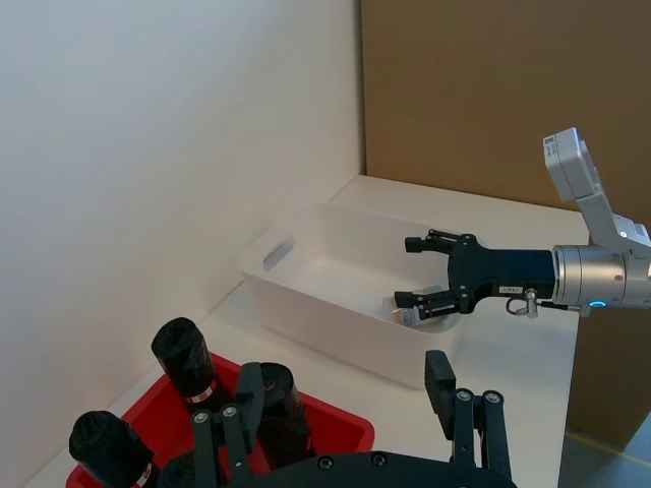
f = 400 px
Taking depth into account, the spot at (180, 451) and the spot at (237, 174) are 38.2 centimetres apart.
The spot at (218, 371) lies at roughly 46.1 centimetres from the camera.
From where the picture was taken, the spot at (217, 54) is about 53.5 centimetres away.
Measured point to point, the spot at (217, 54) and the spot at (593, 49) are 59.4 centimetres apart.
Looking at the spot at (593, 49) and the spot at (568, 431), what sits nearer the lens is the spot at (593, 49).
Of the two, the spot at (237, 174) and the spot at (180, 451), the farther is the spot at (237, 174).
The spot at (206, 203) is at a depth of 57.8 centimetres.
